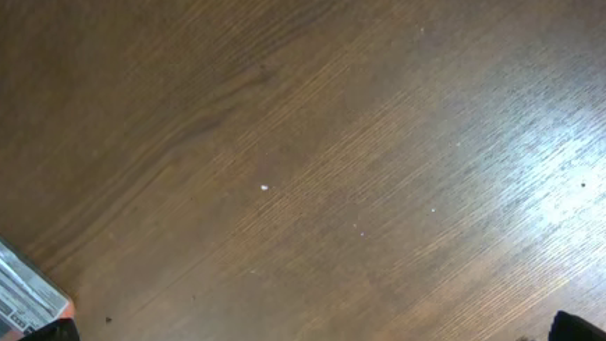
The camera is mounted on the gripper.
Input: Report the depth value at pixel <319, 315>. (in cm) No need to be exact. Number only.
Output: 38
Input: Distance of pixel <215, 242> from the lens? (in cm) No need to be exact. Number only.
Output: 37
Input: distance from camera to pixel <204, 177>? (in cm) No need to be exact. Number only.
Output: 35
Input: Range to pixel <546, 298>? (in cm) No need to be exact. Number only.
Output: 38
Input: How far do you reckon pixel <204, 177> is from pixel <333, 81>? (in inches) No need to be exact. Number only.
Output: 5
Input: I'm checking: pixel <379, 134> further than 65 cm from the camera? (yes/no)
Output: no
